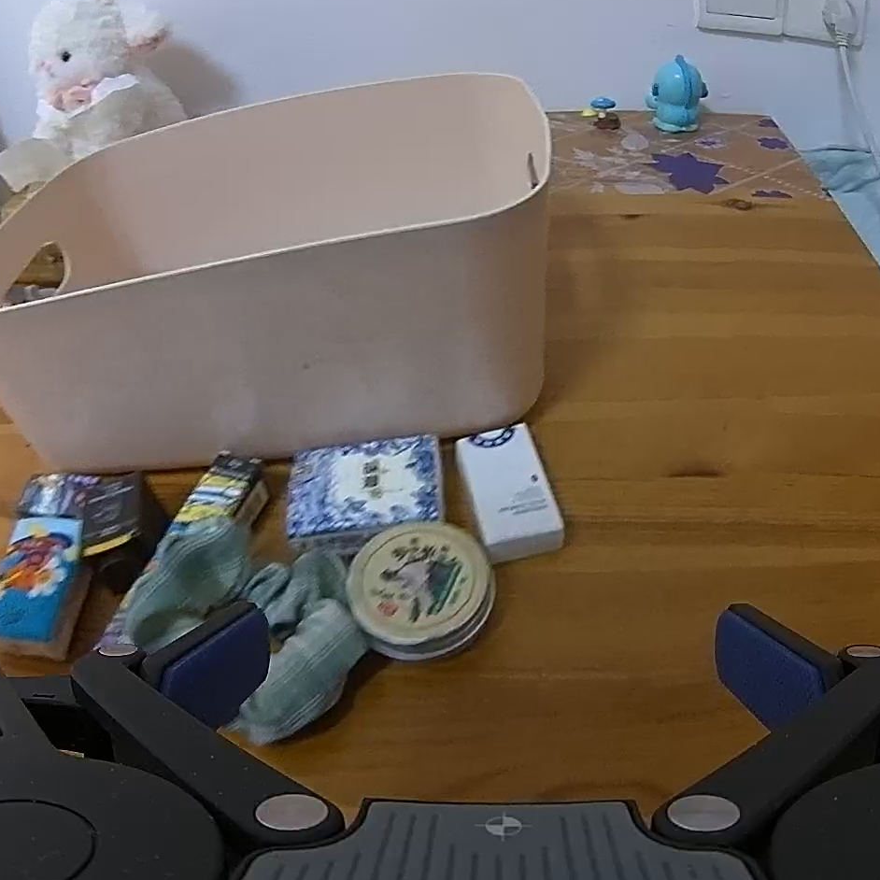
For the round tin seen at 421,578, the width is 2.0 inches.
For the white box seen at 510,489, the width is 1.3 inches.
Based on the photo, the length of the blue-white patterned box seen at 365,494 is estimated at 2.5 inches.
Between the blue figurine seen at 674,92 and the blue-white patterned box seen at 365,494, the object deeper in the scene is the blue figurine.
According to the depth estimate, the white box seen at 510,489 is 11.0 inches from the camera.
